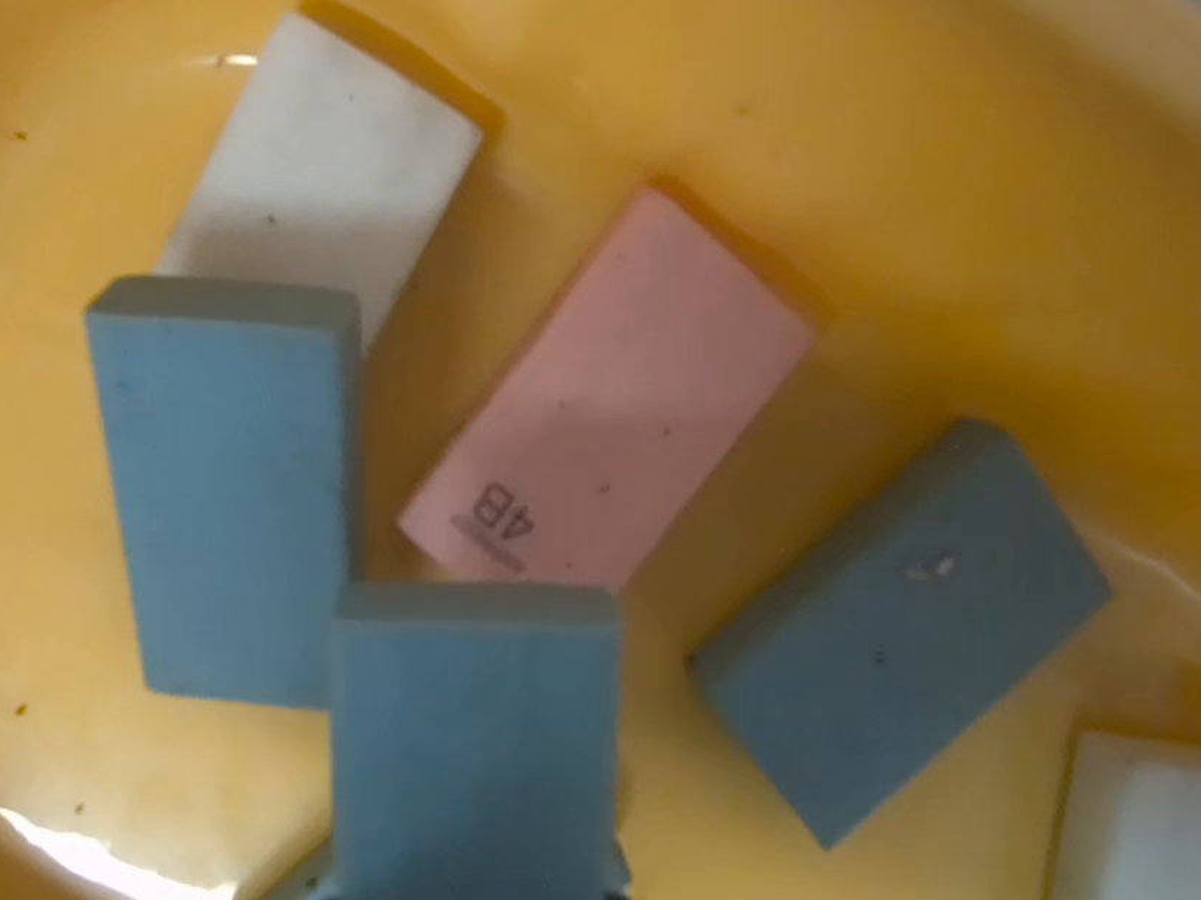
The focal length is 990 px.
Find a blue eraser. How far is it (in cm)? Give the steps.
Location: (473, 782)
Endpoints: (331, 852), (618, 852)
Apparent span = 618 − 331 = 287 px
Real span ≈ 2.4 cm
Distance from the camera = focal length × real span ÷ apparent span = 990 × 2.4 ÷ 287 = 8.3 cm
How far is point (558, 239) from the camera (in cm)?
11.3
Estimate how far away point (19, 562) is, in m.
0.116
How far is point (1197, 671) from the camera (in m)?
0.121
